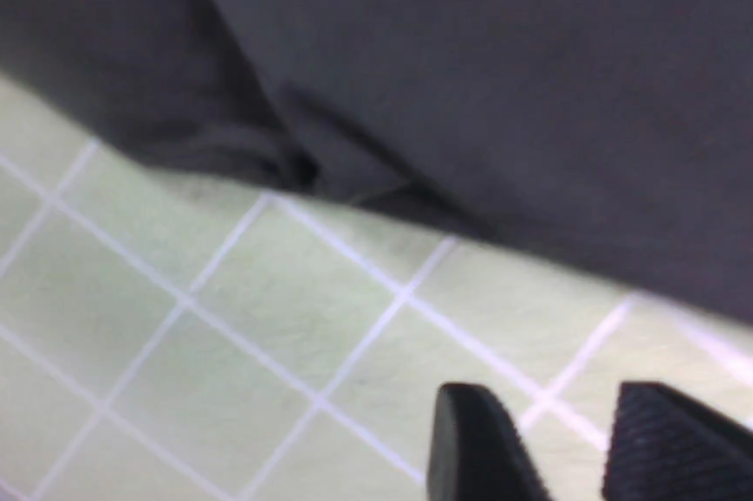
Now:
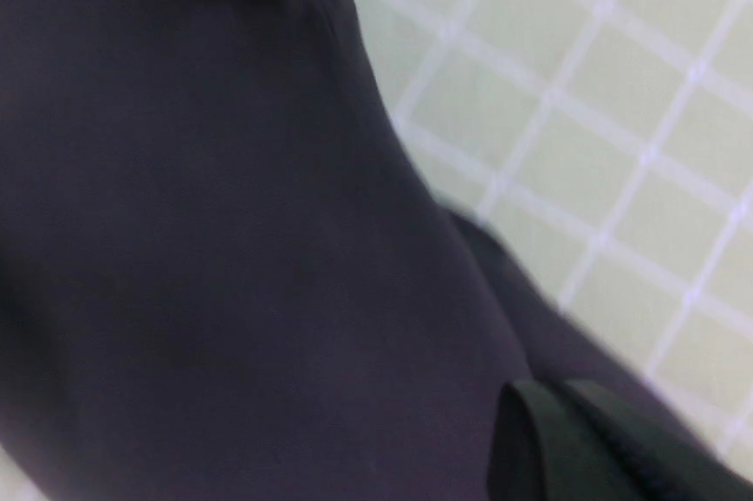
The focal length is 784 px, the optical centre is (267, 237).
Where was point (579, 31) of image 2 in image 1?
out of view
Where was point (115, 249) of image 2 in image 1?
out of view
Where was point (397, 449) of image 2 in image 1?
out of view
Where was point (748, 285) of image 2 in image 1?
out of view
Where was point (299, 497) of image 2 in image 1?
out of view
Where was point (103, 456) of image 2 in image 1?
out of view
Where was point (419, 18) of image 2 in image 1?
out of view
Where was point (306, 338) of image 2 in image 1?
out of view
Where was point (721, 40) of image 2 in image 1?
out of view
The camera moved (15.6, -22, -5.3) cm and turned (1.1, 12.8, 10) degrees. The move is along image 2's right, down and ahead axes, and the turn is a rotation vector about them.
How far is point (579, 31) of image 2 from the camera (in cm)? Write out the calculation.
In image 1: out of view, so can't triangulate
Estimated depth ≈ 30.0 cm
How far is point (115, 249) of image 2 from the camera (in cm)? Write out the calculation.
In image 1: out of view, so can't triangulate
Estimated depth ≈ 26.1 cm
